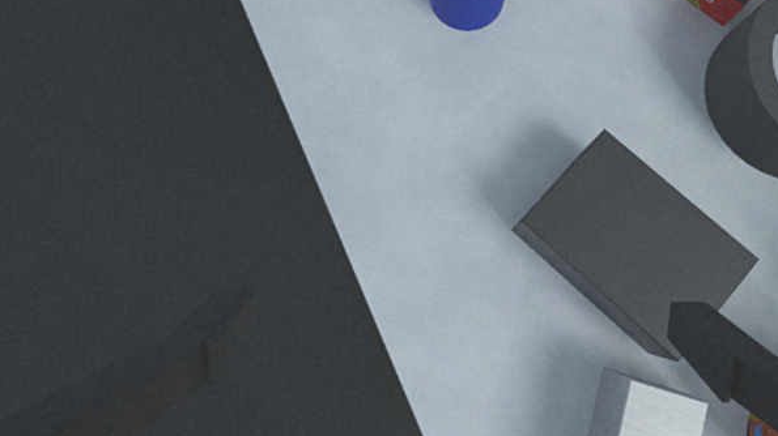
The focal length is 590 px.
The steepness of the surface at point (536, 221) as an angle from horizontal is 1°.
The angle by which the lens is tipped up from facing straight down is 8°.
